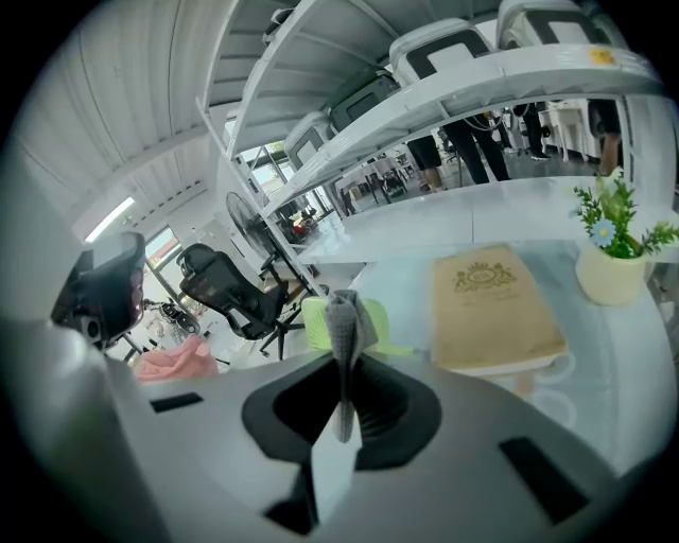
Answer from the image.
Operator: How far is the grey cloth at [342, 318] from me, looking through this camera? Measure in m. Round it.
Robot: about 0.09 m
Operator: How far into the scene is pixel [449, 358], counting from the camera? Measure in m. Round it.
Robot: about 0.15 m
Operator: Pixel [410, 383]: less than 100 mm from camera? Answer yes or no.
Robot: yes
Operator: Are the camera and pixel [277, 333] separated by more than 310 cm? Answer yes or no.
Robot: no
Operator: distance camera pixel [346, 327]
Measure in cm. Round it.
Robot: about 9 cm
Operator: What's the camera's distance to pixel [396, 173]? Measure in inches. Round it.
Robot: about 109 in
